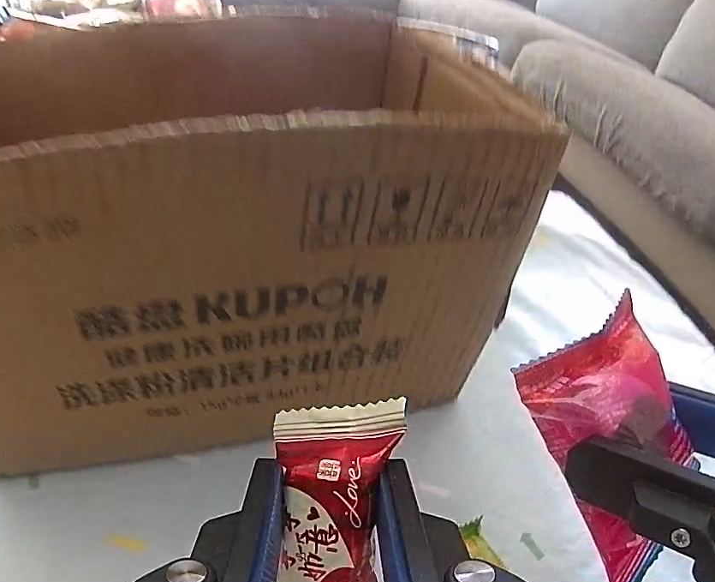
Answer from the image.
Looking at this photo, is the dark-red sweet seen at (330,529) farther from the camera than the nearby cardboard box seen at (199,237)?
[A] Yes
[B] No
[B]
Looking at this photo, is the spot at pixel (357,23) farther from the camera than the spot at pixel (378,451)?
[A] Yes
[B] No
[A]
Looking at this photo, is the spot at pixel (229,99) farther from the camera than the spot at pixel (264,572)?
[A] No
[B] Yes
[B]
Looking at this photo, is the spot at pixel (455,279) farther from the camera than the spot at pixel (712,45)?
[A] No
[B] Yes
[A]
How far is the dark-red sweet seen at (330,529) to the nearby cardboard box seen at (199,237)?
[A] 130mm
[B] 85mm
[B]
what depth is the spot at pixel (269,93) at
[A] 134mm
[B] 263mm
[B]
